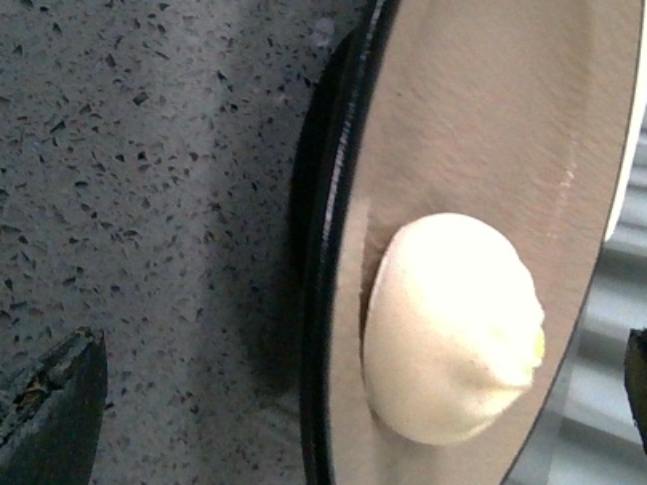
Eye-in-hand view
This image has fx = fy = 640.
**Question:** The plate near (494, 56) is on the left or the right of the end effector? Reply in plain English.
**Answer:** The plate near (494, 56) lies to the gripper's right.

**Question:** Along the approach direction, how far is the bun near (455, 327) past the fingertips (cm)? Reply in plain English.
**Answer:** For the fingertips to be even with the bun near (455, 327), the arm must advance 3.3 centimetres.

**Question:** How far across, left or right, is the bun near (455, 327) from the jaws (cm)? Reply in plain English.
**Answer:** Lining my fingers up with the bun near (455, 327) takes a sideways move of 2.6 centimetres to the right.

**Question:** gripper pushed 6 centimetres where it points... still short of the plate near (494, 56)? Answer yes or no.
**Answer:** Yes.

